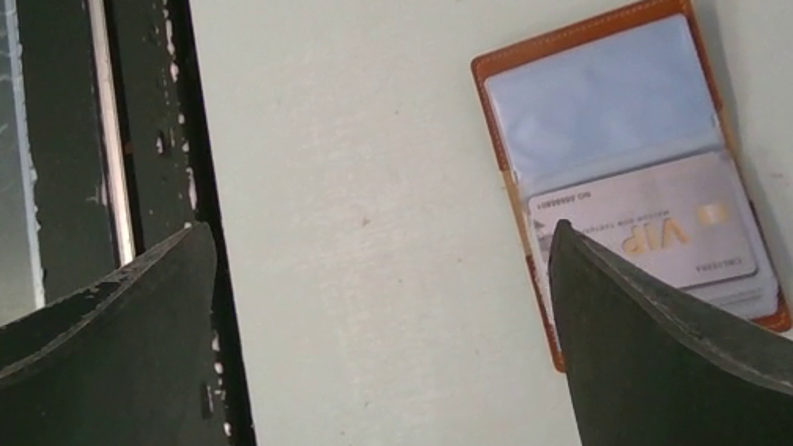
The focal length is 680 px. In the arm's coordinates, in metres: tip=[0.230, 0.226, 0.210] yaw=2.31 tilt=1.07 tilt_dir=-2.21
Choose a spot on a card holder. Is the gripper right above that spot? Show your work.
Card holder: pixel (614, 148)
Going straight down, the gripper lands at: (511, 254)
Error right in the image ≈ 0.050 m
Error up in the image ≈ 0.048 m
Image right, in the arm's axes = (cos(yaw), sin(yaw)) = (cos(2.31), sin(2.31)) = (-0.674, 0.739)
Image up, in the arm's axes = (-sin(yaw), cos(yaw)) = (-0.739, -0.674)
Move = error right × image right + error up × image up = 0.050 × (-0.674, 0.739) + 0.048 × (-0.739, -0.674) = (-0.069, 0.005) m
Goal = tip + move = (0.230, 0.226) + (-0.069, 0.005) = (0.161, 0.231) m
Length of the move = √((-0.069)² + 0.005²) = 0.069 m
Lined up (within 0.02 m)? 0.069 ≥ 0.02, so no
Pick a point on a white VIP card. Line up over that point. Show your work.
White VIP card: pixel (661, 213)
Going straight down, the gripper lands at: (511, 254)
Error right in the image ≈ 0.069 m
Error up in the image ≈ 0.018 m
Image right, in the arm's axes = (cos(yaw), sin(yaw)) = (cos(2.31), sin(2.31)) = (-0.674, 0.739)
Image up, in the arm's axes = (-sin(yaw), cos(yaw)) = (-0.739, -0.674)
Move = error right × image right + error up × image up = 0.069 × (-0.674, 0.739) + 0.018 × (-0.739, -0.674) = (-0.060, 0.039) m
Goal = tip + move = (0.230, 0.226) + (-0.060, 0.039) = (0.170, 0.265) m
Length of the move = √((-0.060)² + 0.039²) = 0.072 m
Already lined up (within 0.02 m)? 0.072 ≥ 0.02, so no
